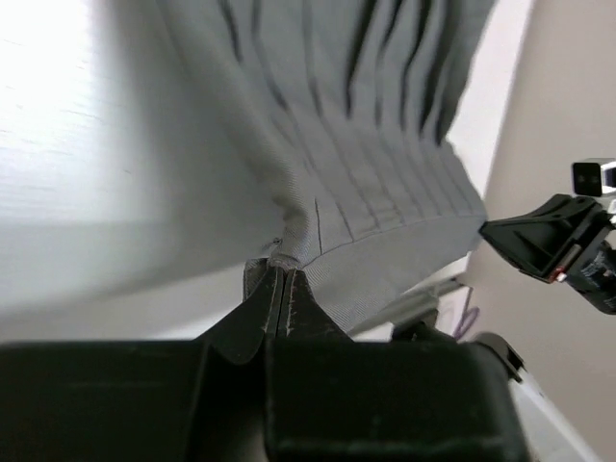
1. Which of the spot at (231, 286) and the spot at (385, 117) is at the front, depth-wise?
spot at (231, 286)
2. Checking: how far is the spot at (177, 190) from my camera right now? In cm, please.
21
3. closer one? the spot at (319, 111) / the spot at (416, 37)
spot at (319, 111)
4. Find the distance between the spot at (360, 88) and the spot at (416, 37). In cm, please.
10
